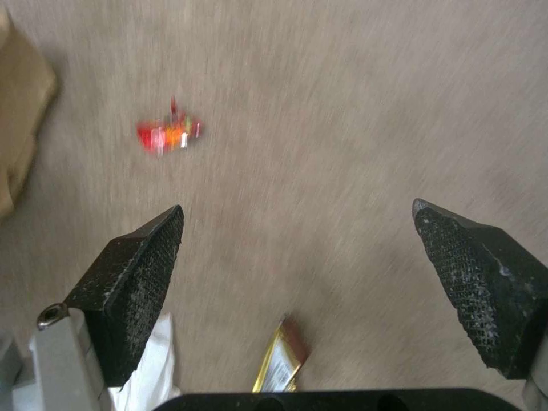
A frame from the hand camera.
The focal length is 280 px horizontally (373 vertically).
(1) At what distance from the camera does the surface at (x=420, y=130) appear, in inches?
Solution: ~14 in.
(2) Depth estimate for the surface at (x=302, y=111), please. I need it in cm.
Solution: ~36 cm.
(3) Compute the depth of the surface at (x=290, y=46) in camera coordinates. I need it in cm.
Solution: ~38 cm.
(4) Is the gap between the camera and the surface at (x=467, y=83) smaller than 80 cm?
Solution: Yes.
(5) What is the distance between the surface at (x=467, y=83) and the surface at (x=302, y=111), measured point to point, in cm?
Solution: ~22 cm.
